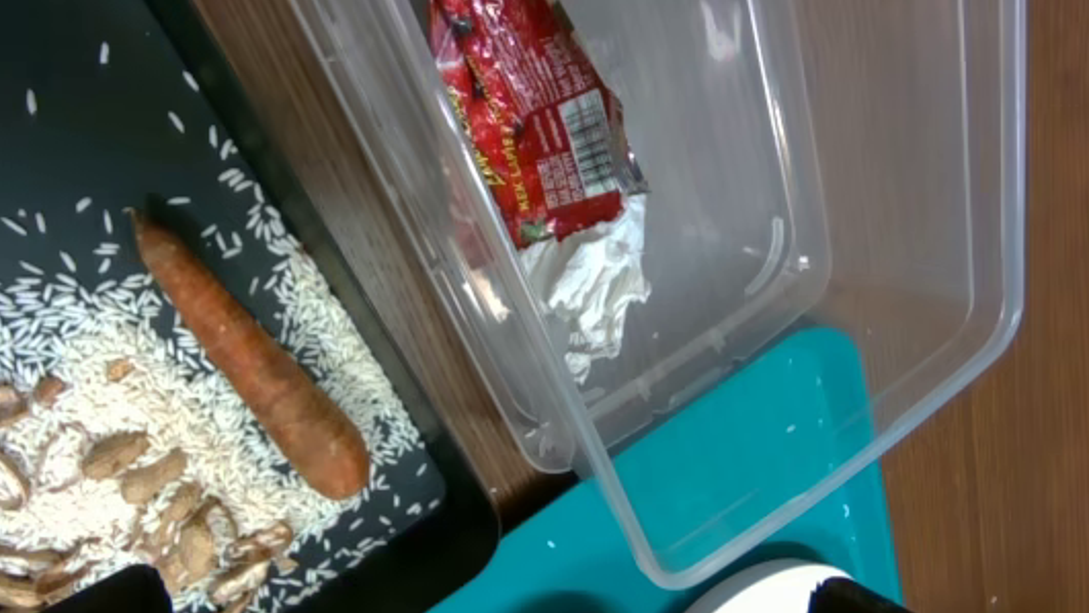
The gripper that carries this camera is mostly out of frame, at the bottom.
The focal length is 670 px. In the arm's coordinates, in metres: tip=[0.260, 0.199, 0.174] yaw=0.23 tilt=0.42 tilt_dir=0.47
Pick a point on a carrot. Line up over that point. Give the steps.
Carrot: pixel (253, 355)
Where the gripper would land: (298, 299)
Error right in the image ≈ -0.020 m
Error up in the image ≈ -0.015 m
Image right, in the arm's axes = (cos(yaw), sin(yaw)) = (cos(0.23), sin(0.23)) = (0.974, 0.228)
Image up, in the arm's axes = (-sin(yaw), cos(yaw)) = (-0.228, 0.974)
Move = error right × image right + error up × image up = -0.020 × (0.974, 0.228) + (-0.015) × (-0.228, 0.974) = (-0.016, -0.019) m
New position = tip + move = (0.260, 0.199) + (-0.016, -0.019) = (0.244, 0.180) m
Distance to move = √((-0.016)² + (-0.019)²) = 0.025 m
Lined up to begin with (within 0.02 m)? 0.025 ≥ 0.02, so no
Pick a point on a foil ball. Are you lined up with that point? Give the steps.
Foil ball: pixel (595, 283)
Where the gripper would land: (298, 299)
Error right in the image ≈ 0.103 m
Error up in the image ≈ 0.008 m
Image right, in the arm's axes = (cos(yaw), sin(yaw)) = (cos(0.23), sin(0.23)) = (0.974, 0.228)
Image up, in the arm's axes = (-sin(yaw), cos(yaw)) = (-0.228, 0.974)
Move = error right × image right + error up × image up = 0.103 × (0.974, 0.228) + 0.008 × (-0.228, 0.974) = (0.098, 0.031) m
New position = tip + move = (0.260, 0.199) + (0.098, 0.031) = (0.358, 0.230) m
Distance to move = √(0.098² + 0.031²) = 0.103 m
Lined up (within 0.02 m)? 0.103 ≥ 0.02, so no
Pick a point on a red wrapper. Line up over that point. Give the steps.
Red wrapper: pixel (530, 101)
Where the gripper would land: (298, 299)
Error right in the image ≈ 0.075 m
Error up in the image ≈ 0.071 m
Image right, in the arm's axes = (cos(yaw), sin(yaw)) = (cos(0.23), sin(0.23)) = (0.974, 0.228)
Image up, in the arm's axes = (-sin(yaw), cos(yaw)) = (-0.228, 0.974)
Move = error right × image right + error up × image up = 0.075 × (0.974, 0.228) + 0.071 × (-0.228, 0.974) = (0.057, 0.086) m
New position = tip + move = (0.260, 0.199) + (0.057, 0.086) = (0.317, 0.285) m
Distance to move = √(0.057² + 0.086²) = 0.103 m
Lined up to begin with (within 0.02 m)? 0.103 ≥ 0.02, so no
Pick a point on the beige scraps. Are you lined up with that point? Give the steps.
Beige scraps: pixel (115, 454)
Where the gripper would land: (298, 299)
Error right in the image ≈ -0.070 m
Error up in the image ≈ -0.049 m
Image right, in the arm's axes = (cos(yaw), sin(yaw)) = (cos(0.23), sin(0.23)) = (0.974, 0.228)
Image up, in the arm's axes = (-sin(yaw), cos(yaw)) = (-0.228, 0.974)
Move = error right × image right + error up × image up = -0.070 × (0.974, 0.228) + (-0.049) × (-0.228, 0.974) = (-0.057, -0.064) m
New position = tip + move = (0.260, 0.199) + (-0.057, -0.064) = (0.203, 0.135) m
Distance to move = √((-0.057)² + (-0.064)²) = 0.086 m
Lined up (within 0.02 m)? 0.086 ≥ 0.02, so no
